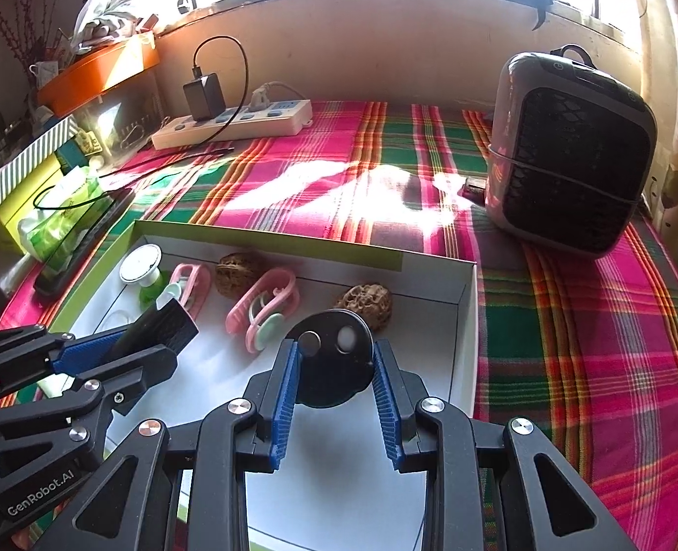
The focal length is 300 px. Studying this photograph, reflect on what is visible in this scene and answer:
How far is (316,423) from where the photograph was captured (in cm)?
12.8

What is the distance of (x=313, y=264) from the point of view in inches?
6.71

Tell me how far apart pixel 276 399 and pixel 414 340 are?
0.295 ft

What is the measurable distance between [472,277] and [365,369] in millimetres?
68

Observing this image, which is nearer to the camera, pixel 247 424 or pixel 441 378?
pixel 247 424

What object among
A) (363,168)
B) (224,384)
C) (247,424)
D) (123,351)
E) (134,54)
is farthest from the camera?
(134,54)

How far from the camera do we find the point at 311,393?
4.60 inches

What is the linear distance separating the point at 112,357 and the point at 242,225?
0.468 ft

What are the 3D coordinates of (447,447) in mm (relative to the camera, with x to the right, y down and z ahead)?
(27, 42, 62)

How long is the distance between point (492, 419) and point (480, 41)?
470 mm

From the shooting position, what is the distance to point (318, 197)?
0.795 feet

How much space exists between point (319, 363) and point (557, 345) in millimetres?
137

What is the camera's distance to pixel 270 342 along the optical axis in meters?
0.157

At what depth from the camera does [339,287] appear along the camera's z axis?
0.175m

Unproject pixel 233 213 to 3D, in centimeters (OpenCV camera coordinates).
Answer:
(-8.8, -5.1, 23.7)

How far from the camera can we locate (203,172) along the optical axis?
0.980 feet

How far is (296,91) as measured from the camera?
15.80 inches

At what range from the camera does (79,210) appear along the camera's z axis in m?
0.263

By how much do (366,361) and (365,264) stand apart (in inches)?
2.43

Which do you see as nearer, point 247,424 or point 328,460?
point 247,424

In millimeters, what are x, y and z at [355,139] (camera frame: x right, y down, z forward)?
(19, -153, 315)

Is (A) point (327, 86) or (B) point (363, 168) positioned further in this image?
(A) point (327, 86)

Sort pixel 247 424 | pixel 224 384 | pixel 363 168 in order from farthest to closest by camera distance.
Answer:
pixel 363 168
pixel 224 384
pixel 247 424
